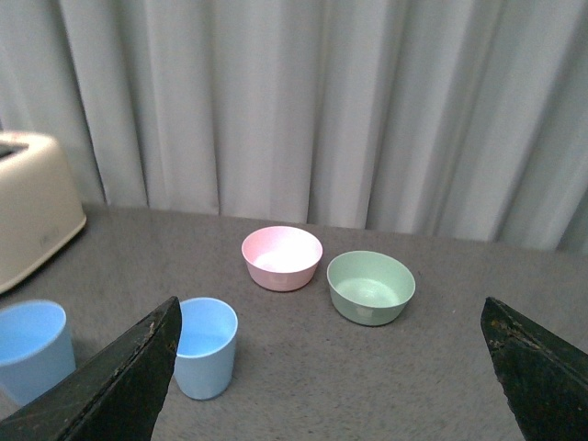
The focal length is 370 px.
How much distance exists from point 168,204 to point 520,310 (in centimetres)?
62.9

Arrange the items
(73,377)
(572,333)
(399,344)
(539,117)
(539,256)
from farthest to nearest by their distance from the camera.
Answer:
(539,256) → (539,117) → (572,333) → (399,344) → (73,377)

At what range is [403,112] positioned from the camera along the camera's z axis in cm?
61.9

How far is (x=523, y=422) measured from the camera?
0.277 ft

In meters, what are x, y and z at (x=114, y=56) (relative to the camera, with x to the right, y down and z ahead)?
(-0.282, -0.264, 0.568)

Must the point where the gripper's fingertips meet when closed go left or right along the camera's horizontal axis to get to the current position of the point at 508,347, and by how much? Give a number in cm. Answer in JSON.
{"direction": "right", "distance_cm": 4.4}

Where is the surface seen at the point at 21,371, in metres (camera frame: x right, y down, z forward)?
(-0.244, 0.131, 0.323)

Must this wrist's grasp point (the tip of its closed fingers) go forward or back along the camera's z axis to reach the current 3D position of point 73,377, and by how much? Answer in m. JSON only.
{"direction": "back", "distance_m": 0.032}

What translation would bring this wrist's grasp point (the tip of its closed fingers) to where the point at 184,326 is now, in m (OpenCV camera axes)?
(-0.129, 0.089, 0.300)

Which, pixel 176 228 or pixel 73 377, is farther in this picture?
pixel 176 228

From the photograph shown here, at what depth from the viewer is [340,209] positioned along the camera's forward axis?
69.6cm

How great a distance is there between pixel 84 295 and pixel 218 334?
23.3 cm

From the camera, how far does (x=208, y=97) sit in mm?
599

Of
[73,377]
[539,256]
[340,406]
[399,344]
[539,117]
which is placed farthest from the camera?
[539,256]

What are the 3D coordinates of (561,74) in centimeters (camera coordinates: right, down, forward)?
(40.1, -22.5, 54.4)

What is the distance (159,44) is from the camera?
54.2 centimetres

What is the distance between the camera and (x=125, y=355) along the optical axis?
75mm

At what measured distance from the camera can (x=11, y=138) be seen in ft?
1.827

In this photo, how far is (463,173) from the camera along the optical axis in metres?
0.672

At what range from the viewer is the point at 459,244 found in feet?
2.216

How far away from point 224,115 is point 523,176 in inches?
21.31

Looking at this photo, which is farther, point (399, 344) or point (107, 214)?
point (107, 214)

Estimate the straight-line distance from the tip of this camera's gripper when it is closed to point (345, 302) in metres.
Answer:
0.374

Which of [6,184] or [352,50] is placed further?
[352,50]

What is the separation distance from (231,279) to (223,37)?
37.2cm

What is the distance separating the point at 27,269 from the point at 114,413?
1.847ft

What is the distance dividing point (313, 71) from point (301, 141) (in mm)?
112
